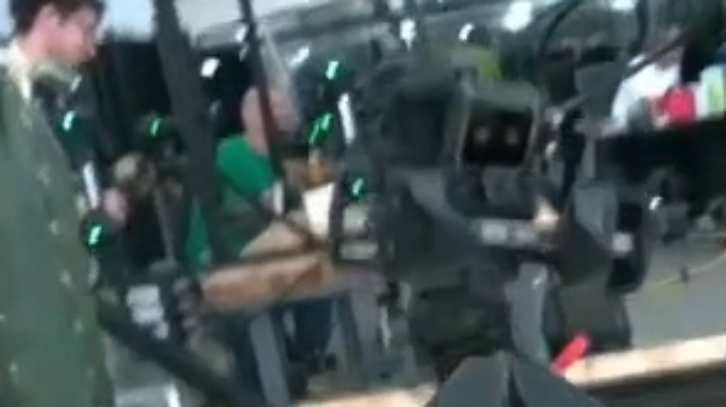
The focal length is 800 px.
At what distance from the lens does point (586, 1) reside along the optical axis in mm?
4422

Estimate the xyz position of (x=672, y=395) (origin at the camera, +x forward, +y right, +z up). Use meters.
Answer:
(0.672, 0.272, -0.168)

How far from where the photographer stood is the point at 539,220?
17.58 inches

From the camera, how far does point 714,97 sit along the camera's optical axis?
402.3 cm

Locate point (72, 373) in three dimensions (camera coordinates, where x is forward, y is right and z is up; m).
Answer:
(0.494, -0.173, -0.103)

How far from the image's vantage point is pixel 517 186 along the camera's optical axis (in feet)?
1.50

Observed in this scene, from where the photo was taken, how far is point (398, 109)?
1.586 ft

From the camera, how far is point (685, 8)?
4360mm

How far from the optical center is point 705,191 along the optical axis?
4135mm

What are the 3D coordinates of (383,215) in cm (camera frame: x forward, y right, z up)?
(42.9, 1.2, -0.7)

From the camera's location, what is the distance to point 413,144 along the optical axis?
1.552ft

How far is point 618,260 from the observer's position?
1.536 ft

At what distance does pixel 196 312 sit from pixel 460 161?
58.01 inches
